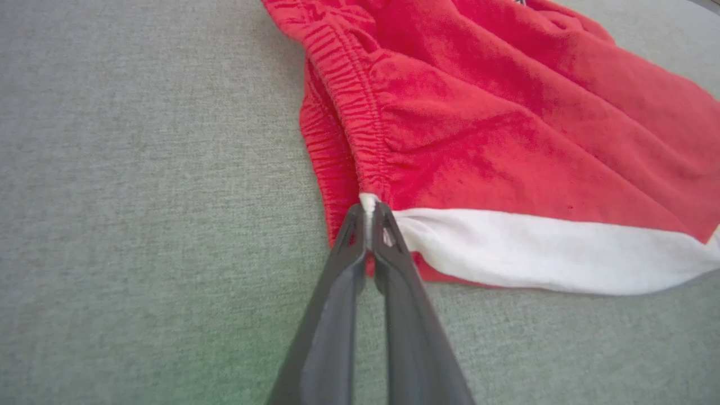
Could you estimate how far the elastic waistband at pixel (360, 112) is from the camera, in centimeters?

12.3 centimeters.

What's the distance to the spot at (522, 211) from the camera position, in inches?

5.1 inches.

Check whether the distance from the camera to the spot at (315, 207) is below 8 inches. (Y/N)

Y.

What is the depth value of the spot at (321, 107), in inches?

5.1 inches.

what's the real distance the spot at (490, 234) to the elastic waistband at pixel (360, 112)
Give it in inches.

3.1 inches.

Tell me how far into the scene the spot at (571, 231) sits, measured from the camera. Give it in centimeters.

12.9 centimeters.

